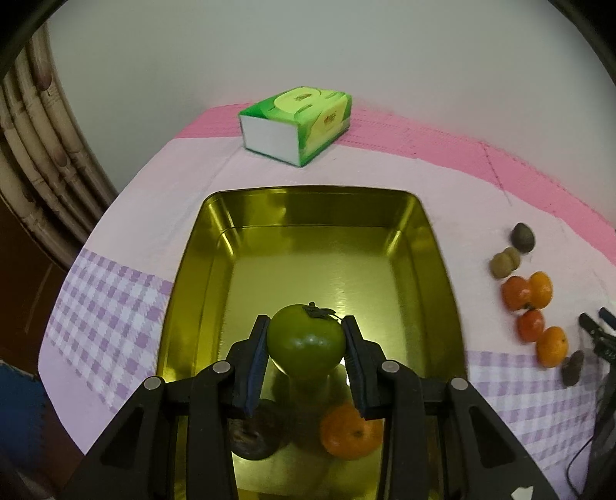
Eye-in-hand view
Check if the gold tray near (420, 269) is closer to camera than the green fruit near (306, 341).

nope

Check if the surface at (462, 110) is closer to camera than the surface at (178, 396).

nope

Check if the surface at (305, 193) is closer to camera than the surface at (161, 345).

nope

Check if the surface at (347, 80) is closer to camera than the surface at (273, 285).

nope

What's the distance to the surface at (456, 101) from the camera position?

28.6cm.

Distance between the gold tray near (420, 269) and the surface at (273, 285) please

~11.7cm

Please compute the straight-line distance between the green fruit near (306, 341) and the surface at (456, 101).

It's about 45.6cm.

